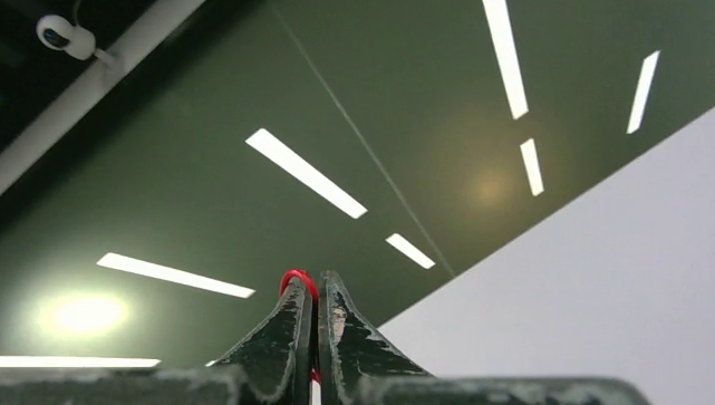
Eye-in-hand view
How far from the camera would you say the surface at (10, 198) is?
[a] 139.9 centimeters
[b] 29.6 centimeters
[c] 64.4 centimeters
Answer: [a] 139.9 centimeters
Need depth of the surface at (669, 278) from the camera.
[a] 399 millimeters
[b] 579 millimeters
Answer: [b] 579 millimeters
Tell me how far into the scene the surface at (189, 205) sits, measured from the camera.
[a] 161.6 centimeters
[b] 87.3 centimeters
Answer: [a] 161.6 centimeters
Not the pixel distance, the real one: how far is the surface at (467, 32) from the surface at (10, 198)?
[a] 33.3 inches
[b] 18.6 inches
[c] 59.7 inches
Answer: [c] 59.7 inches
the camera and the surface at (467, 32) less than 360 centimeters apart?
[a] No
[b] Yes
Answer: [b] Yes
